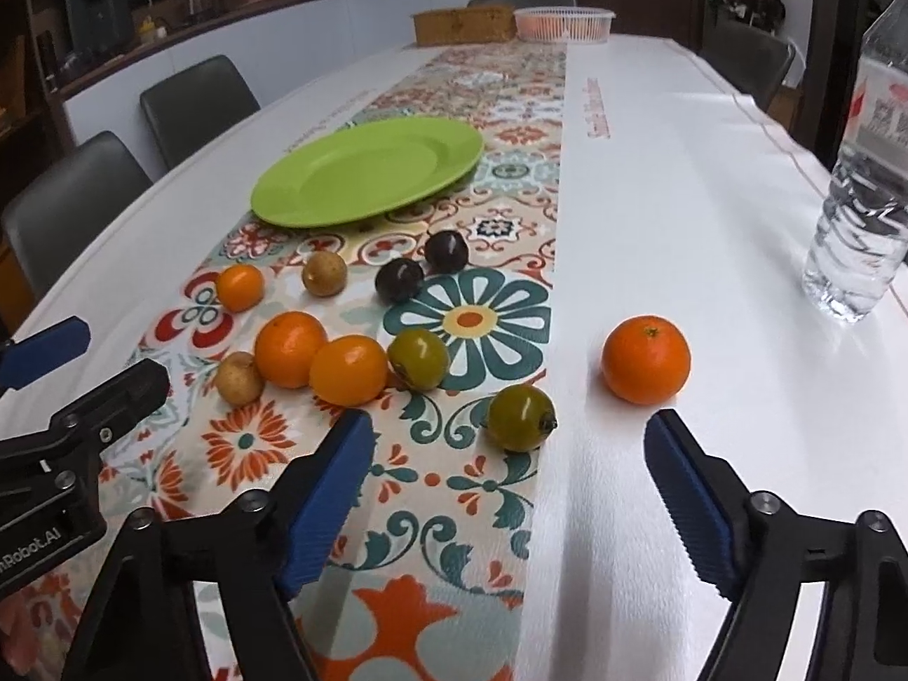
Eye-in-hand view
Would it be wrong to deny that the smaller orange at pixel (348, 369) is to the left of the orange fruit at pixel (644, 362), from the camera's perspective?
yes
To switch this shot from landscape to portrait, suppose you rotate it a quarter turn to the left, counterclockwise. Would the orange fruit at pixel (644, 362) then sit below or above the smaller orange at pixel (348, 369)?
above
